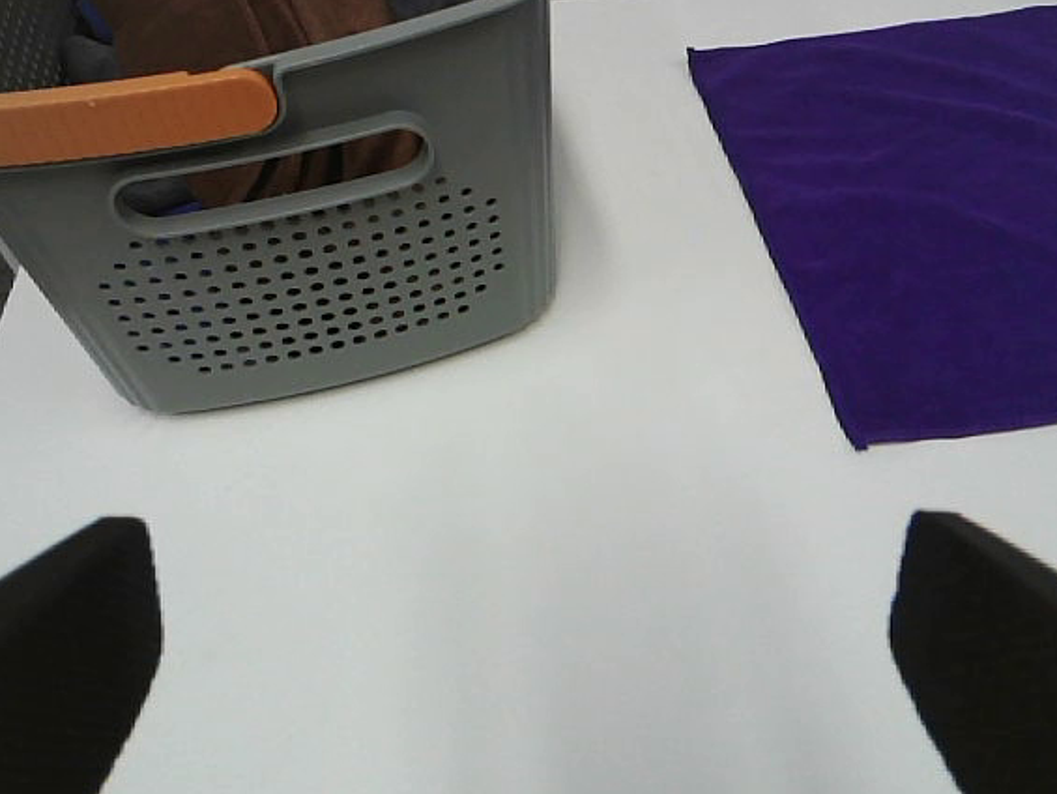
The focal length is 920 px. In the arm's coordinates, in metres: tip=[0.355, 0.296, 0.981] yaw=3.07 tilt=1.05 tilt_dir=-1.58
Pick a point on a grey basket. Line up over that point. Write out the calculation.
Grey basket: at (324, 285)
Spot straight below the gripper: below the picture
Offset right in the picture ≈ -0.103 m
Offset up in the picture ≈ 0.223 m
Picture right, in the arm's axes = (cos(yaw), sin(yaw)) = (cos(3.07), sin(3.07)) = (-0.997, 0.072)
Picture up, in the arm's axes = (-sin(yaw), cos(yaw)) = (-0.072, -0.997)
Move = offset right × picture right + offset up × picture up = -0.103 × (-0.997, 0.072) + 0.223 × (-0.072, -0.997) = (0.087, -0.230) m
Goal = tip + move = (0.355, 0.296) + (0.087, -0.230) = (0.442, 0.066) m
Distance to move = √(0.087² + (-0.230)²) = 0.246 m
Lined up before the move (within 0.02 m)? 0.246 ≥ 0.02, so no
